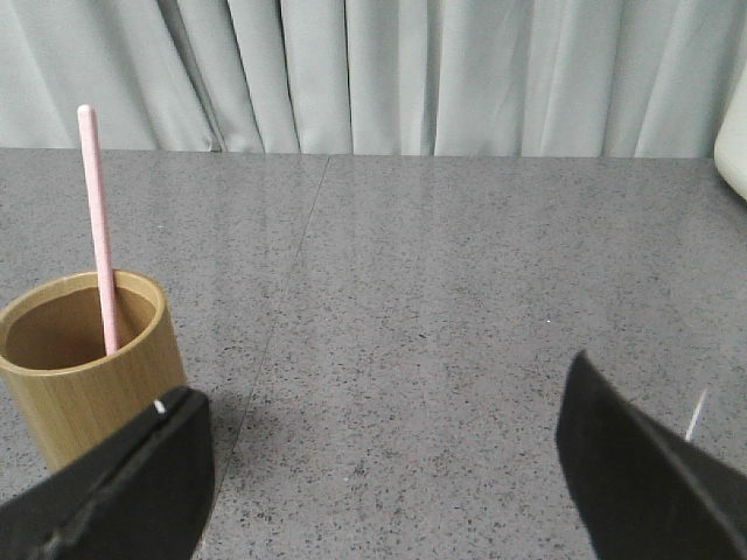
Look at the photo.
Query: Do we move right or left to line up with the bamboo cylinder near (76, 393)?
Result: Left, judging by the image.
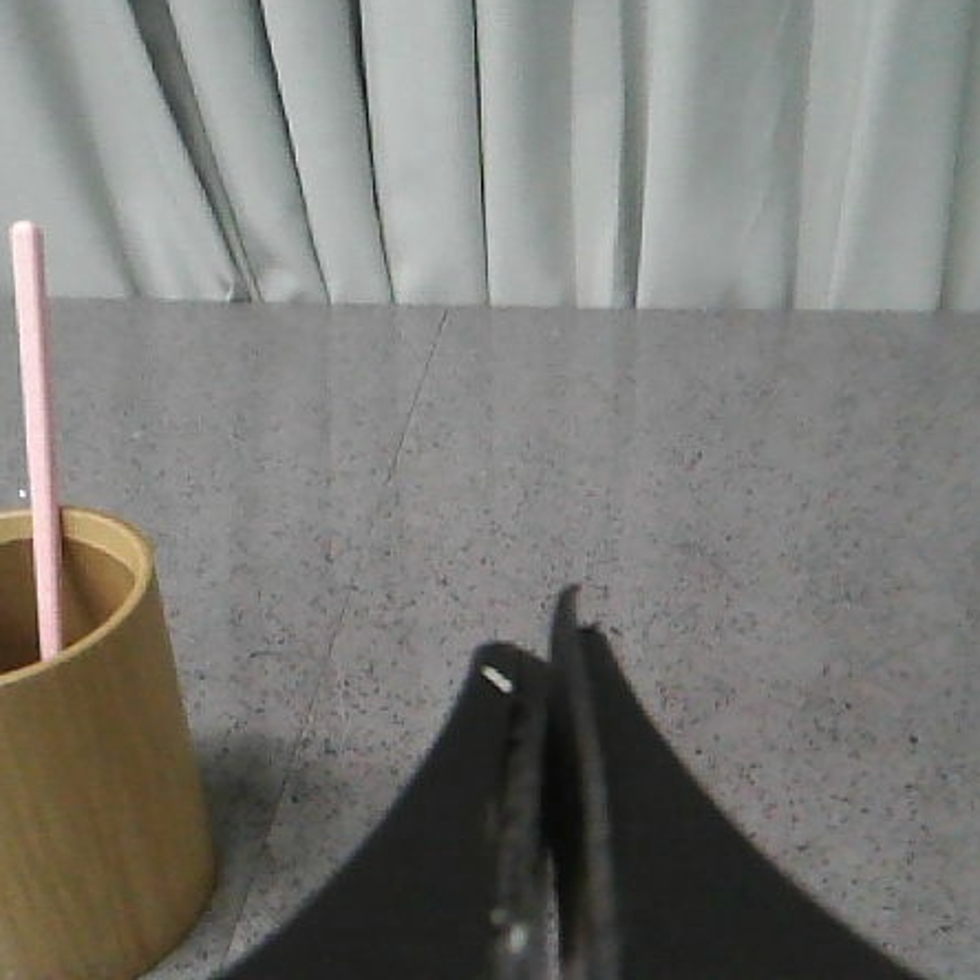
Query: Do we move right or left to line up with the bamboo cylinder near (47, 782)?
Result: Left, judging by the image.
